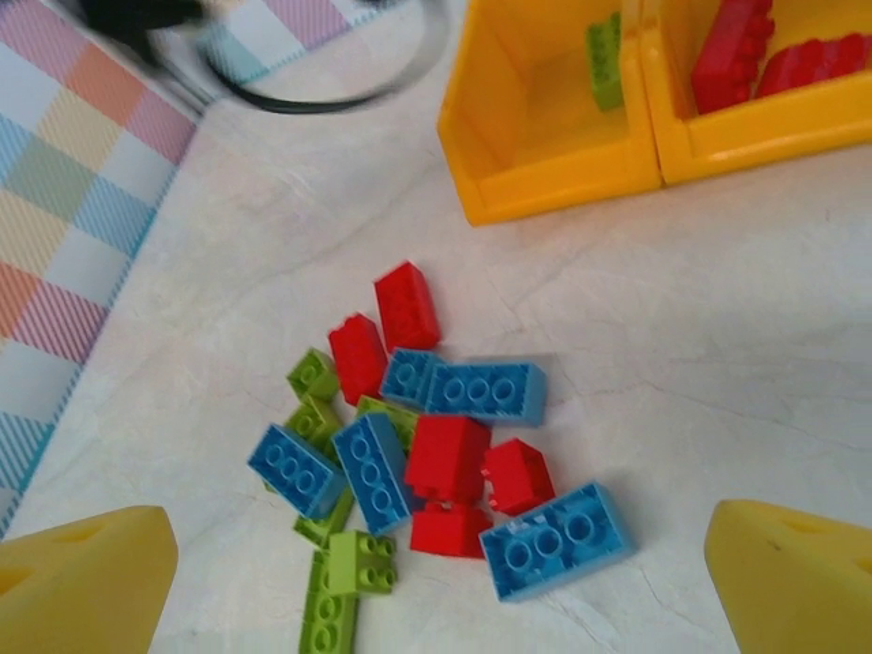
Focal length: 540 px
Printed on a clear overhead transparency and flipped over, which side of the red block at (410, 326) would the blue brick at (570, 537) show up on, right or left?
Left.

In a left-right mirrored copy of the photo, which side of the red block at (410, 326) is the blue brick at (570, 537) on, right or left?
Left.

Suppose a sound pulse were emitted from the camera. Which would it hit later, the red block at (410, 326) or the blue brick at (570, 537)?
The red block.

